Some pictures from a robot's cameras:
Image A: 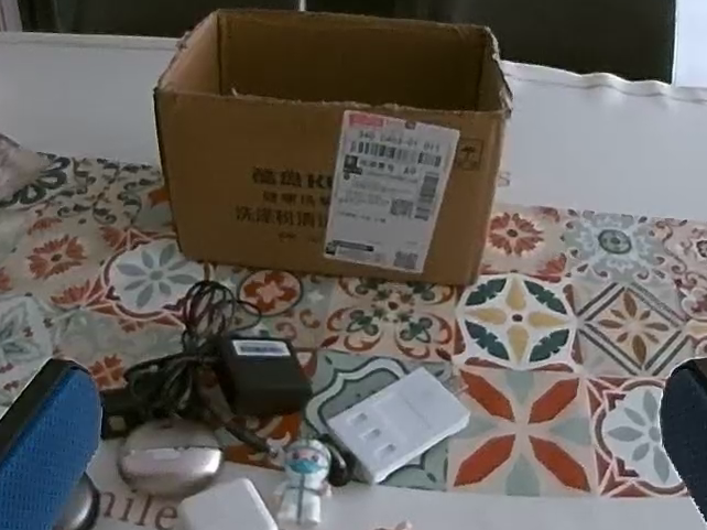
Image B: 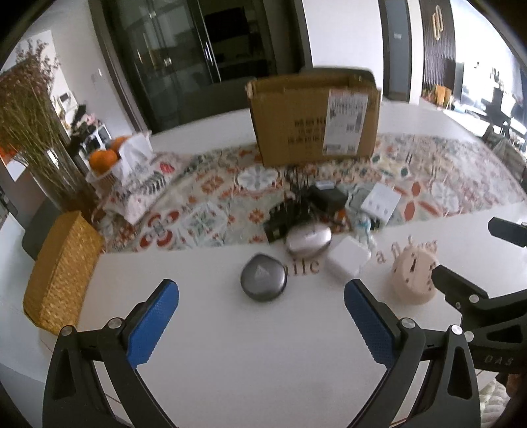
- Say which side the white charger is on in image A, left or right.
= left
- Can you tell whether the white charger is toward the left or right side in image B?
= right
